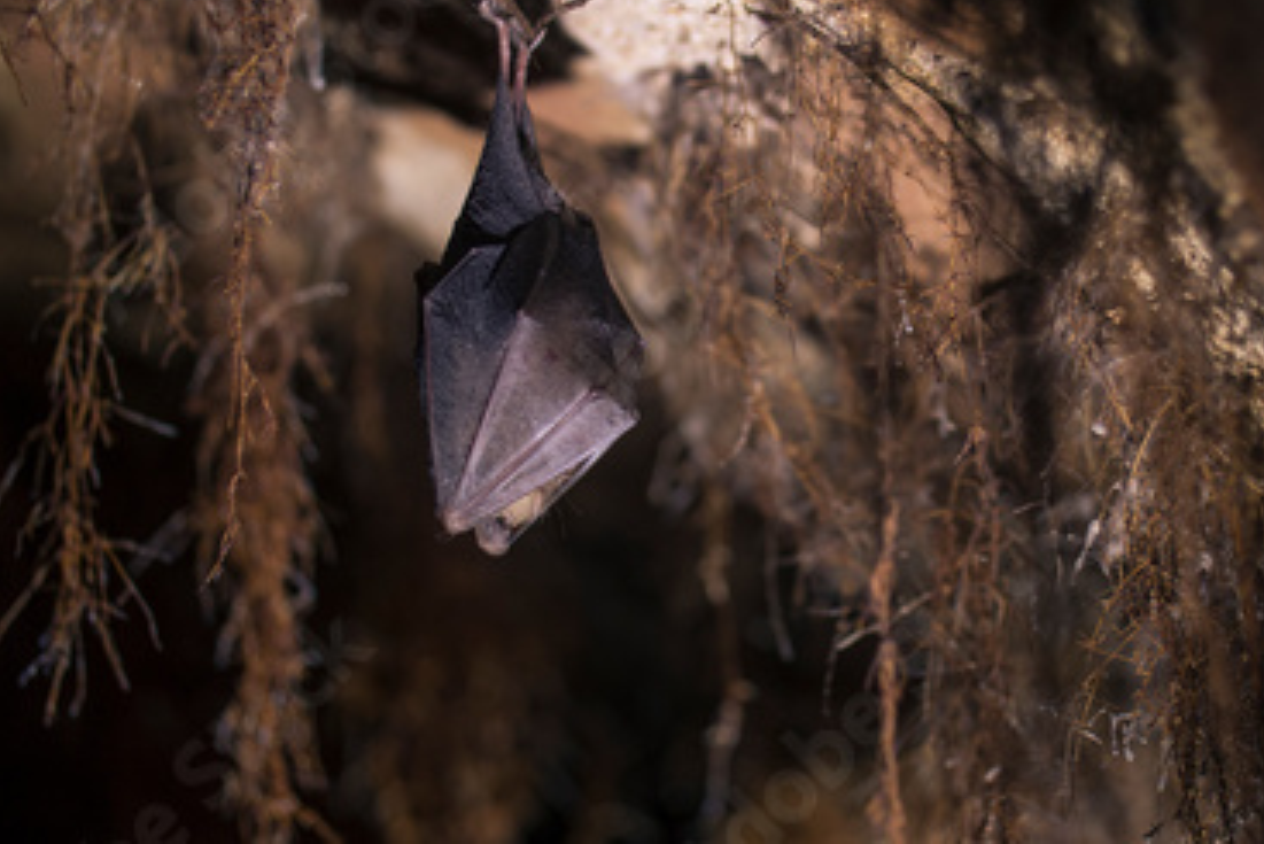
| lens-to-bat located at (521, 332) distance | 237 millimeters |
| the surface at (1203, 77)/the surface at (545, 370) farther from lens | the surface at (545, 370) |
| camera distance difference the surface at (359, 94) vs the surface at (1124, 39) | 137 millimeters |
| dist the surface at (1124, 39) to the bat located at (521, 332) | 112 millimeters |
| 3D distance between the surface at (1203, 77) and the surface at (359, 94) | 215 millimeters |
